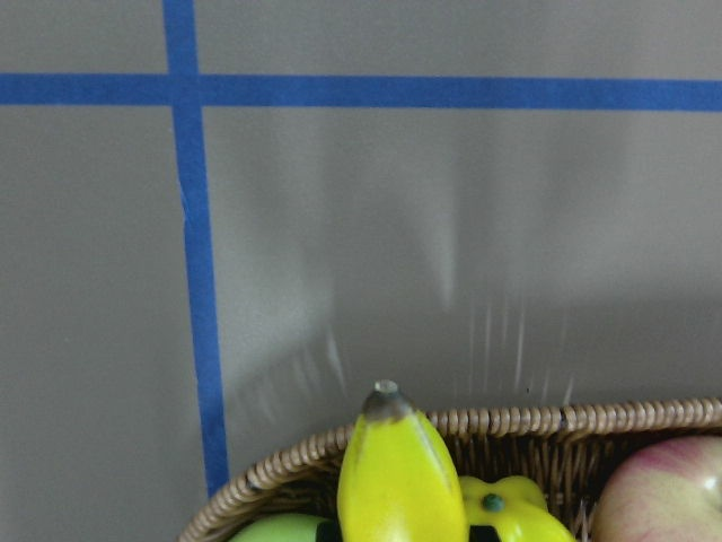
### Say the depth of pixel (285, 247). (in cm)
around 19.0 centimetres

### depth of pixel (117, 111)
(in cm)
around 17.5 centimetres

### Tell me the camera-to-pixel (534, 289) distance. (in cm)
around 19.6 centimetres

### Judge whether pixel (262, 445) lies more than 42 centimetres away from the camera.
no

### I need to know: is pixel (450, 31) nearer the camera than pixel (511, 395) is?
yes

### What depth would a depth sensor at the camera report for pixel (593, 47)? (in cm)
around 17.1 centimetres

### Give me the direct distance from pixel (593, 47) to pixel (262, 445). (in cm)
around 19.2 centimetres

